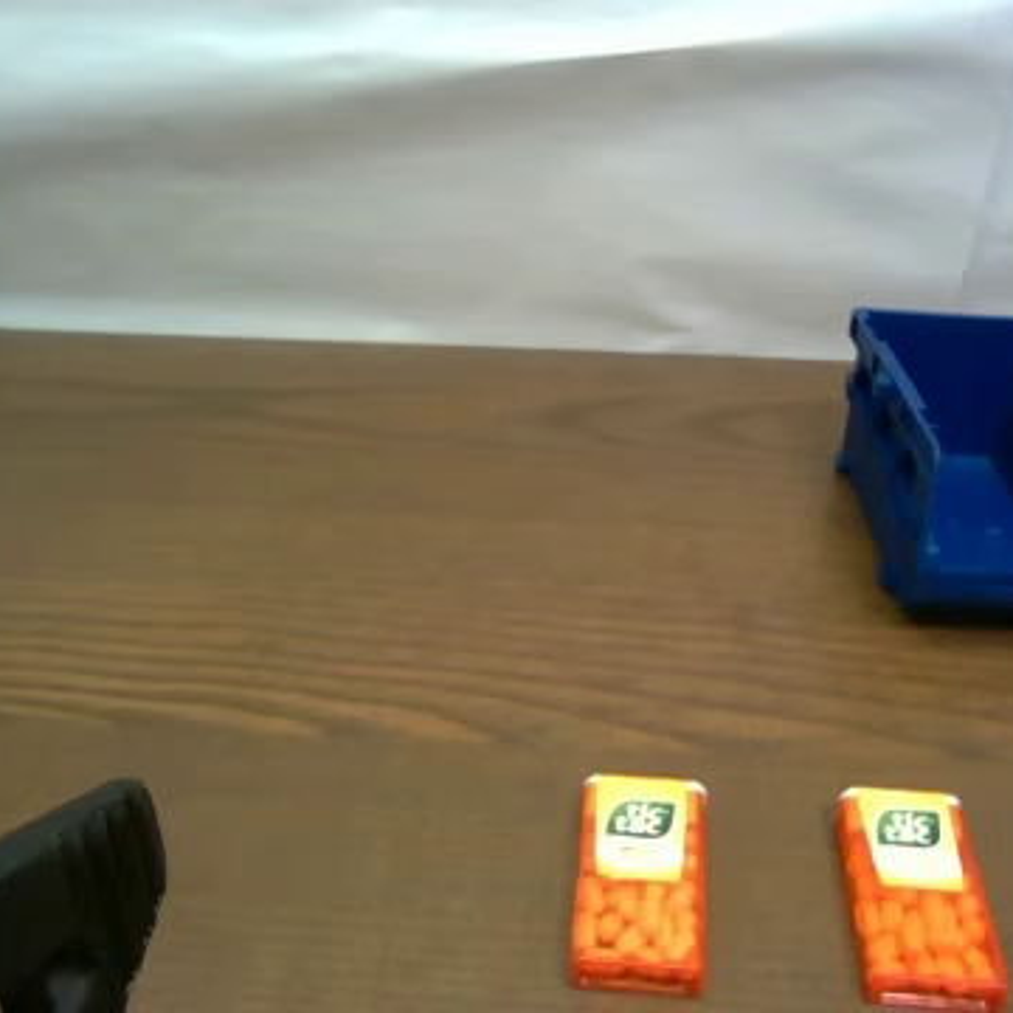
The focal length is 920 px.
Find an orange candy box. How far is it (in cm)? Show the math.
Location: (642, 913)
Edges: (579, 880), (703, 889)
Apparent size = √((703 - 579)² + (889 - 880)²) = 124 px
Real size ≈ 3.5 cm
Depth = focal length × real size / apparent size = 920 × 3.5 / 124 = 26.0 cm
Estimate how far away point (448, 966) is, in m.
0.249
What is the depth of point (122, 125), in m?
0.534
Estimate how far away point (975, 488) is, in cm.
46.8
